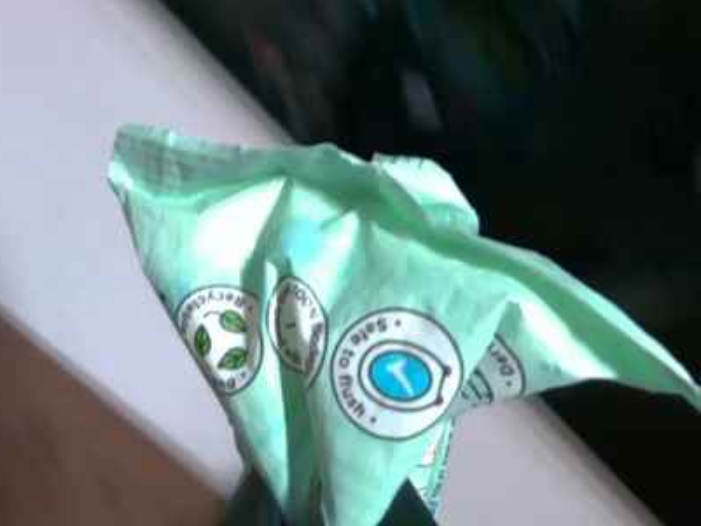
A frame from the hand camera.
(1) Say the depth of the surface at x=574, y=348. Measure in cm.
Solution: Roughly 8.8 cm from the viewpoint.
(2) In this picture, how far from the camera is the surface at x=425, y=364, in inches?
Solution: Estimated at 3.0 in.
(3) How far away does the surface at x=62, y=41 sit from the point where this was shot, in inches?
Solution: The camera is 21.1 in from the surface at x=62, y=41.
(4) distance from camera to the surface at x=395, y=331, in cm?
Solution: About 7.6 cm from the camera.
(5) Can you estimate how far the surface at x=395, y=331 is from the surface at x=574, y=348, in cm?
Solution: Approximately 3.0 cm.
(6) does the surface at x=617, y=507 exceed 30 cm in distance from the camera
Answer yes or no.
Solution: yes
